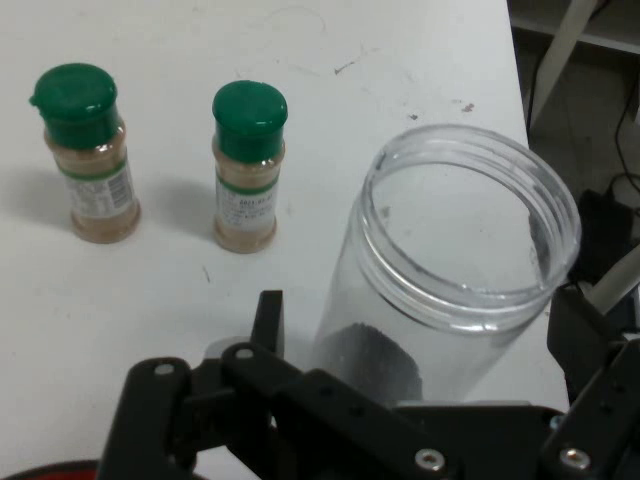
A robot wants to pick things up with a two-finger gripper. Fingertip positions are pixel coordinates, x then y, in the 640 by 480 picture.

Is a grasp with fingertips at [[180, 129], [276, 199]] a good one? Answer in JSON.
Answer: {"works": true}

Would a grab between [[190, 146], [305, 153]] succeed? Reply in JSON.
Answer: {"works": true}

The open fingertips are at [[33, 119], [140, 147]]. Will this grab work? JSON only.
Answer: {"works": true}

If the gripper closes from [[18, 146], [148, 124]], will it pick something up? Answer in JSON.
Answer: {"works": true}

